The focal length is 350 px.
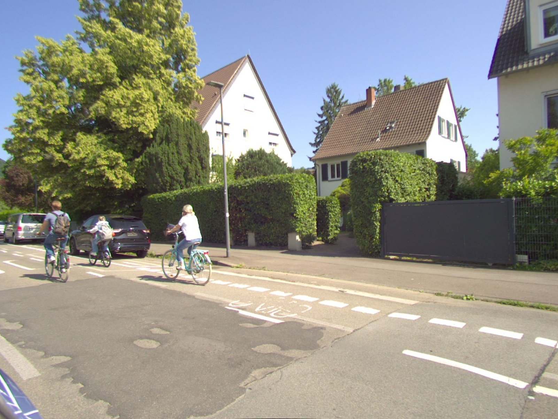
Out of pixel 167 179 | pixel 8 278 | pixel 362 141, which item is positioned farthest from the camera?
pixel 362 141

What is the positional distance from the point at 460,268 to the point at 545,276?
1.69 metres

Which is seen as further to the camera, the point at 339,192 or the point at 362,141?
the point at 362,141

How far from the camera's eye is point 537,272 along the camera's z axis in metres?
7.22

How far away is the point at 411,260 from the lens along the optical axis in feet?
31.8

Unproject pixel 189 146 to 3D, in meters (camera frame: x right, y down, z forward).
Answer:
(-5.15, -3.53, 19.97)

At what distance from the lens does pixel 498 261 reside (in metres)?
8.77

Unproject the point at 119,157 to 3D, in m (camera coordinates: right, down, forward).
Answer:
(-8.85, -2.81, 19.30)

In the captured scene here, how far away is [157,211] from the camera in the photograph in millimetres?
19360

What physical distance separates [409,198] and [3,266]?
13.0 m

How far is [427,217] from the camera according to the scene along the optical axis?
32.1ft

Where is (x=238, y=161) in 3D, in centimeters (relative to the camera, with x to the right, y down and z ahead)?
(-299, -344, 2584)

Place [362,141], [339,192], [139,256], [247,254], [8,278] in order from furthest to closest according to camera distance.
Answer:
1. [362,141]
2. [339,192]
3. [139,256]
4. [247,254]
5. [8,278]

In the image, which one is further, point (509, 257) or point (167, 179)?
point (167, 179)

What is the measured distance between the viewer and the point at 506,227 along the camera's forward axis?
27.9 ft

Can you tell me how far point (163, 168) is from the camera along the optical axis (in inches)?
757

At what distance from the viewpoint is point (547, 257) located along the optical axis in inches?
318

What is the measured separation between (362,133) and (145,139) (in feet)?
52.3

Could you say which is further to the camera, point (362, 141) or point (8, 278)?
point (362, 141)

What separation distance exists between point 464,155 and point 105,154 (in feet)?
89.6

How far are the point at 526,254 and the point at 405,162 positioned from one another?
4191 millimetres

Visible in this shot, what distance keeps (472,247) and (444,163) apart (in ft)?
18.4

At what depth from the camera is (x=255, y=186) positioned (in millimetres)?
13889
